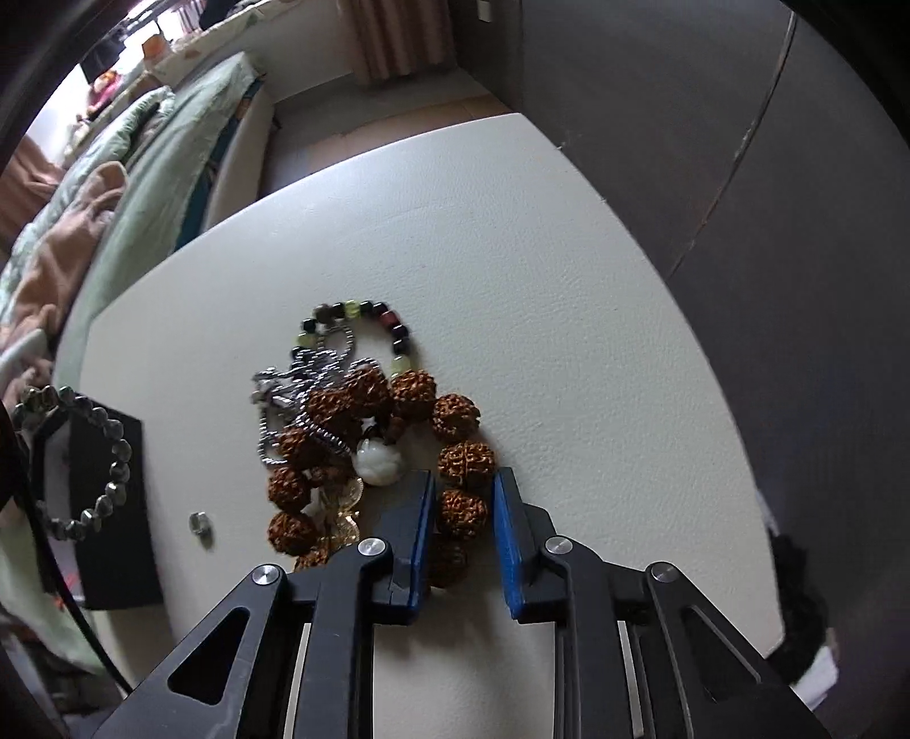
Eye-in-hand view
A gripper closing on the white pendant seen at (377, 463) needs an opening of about 19 mm.
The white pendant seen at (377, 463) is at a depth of 120 mm.
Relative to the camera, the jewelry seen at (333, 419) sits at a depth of 121 mm.
